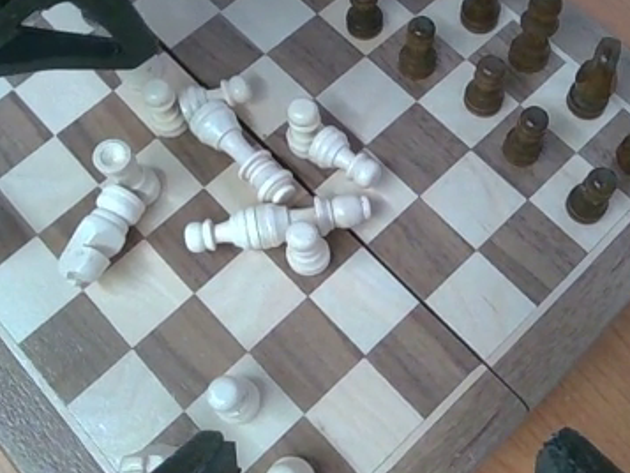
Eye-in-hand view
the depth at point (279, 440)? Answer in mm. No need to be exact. Approx. 244 mm
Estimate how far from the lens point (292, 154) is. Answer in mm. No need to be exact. Approx. 279 mm
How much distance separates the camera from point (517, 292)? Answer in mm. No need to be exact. Approx. 252 mm
